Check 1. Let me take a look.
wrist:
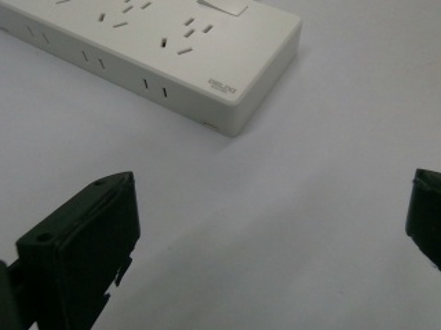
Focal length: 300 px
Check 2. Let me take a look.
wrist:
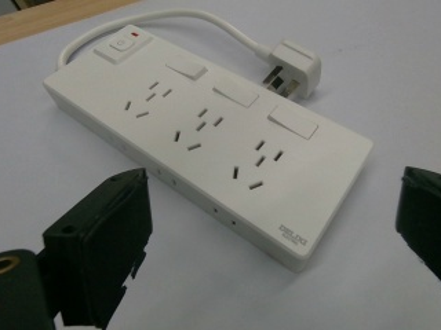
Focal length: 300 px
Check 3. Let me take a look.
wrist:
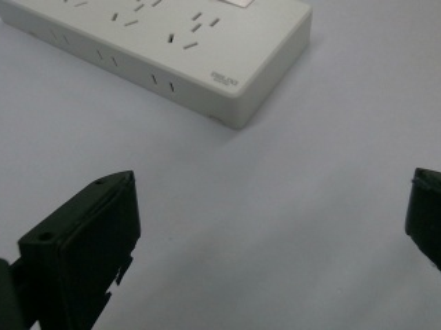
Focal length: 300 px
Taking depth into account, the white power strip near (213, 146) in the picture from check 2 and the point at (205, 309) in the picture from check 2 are 8.8 centimeters apart.
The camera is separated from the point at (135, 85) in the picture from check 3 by 18.6 centimeters.
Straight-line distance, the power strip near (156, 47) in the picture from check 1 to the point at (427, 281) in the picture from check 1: 17.0 centimeters.
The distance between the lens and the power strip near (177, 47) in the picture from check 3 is 16.2 centimeters.
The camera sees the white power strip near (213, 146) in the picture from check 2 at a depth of 17.8 centimeters.
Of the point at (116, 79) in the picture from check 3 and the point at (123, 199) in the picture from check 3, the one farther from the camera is the point at (116, 79) in the picture from check 3.
